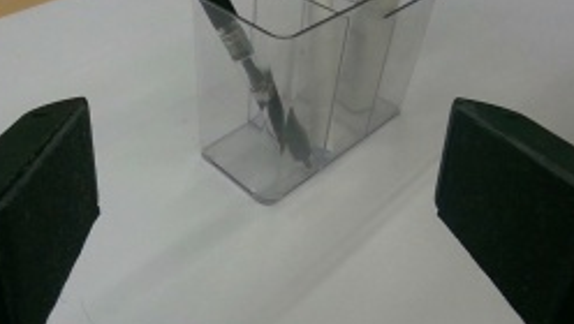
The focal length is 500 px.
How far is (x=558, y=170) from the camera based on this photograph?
0.274 ft

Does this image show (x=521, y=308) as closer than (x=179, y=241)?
Yes

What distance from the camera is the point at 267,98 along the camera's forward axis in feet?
0.733

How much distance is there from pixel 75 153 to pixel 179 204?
176 mm

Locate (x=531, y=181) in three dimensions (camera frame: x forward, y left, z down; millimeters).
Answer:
(88, -40, 3)

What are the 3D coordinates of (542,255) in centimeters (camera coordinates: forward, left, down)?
(8.7, -4.1, 1.5)

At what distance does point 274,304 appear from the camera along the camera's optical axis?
22.8 cm

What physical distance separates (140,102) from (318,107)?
0.138 meters

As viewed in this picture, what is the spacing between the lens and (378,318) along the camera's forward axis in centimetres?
22.8

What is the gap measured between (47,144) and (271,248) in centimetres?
17.8

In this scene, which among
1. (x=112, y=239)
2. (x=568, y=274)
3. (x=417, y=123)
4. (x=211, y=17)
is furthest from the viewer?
(x=417, y=123)

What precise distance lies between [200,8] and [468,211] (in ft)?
0.525

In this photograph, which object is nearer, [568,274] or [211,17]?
[568,274]

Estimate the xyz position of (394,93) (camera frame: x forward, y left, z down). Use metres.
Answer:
(0.310, -0.064, -0.041)

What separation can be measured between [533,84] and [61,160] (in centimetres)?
36.2

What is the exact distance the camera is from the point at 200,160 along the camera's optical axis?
0.955 ft

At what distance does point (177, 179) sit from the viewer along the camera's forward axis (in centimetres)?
27.9

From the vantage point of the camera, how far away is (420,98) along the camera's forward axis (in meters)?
0.352

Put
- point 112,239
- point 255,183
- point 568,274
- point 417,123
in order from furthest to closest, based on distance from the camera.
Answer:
point 417,123 → point 255,183 → point 112,239 → point 568,274

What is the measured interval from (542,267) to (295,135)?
0.163 metres

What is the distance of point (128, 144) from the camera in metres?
0.295

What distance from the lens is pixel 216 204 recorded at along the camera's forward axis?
0.267 metres

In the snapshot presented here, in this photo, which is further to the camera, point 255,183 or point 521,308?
point 255,183
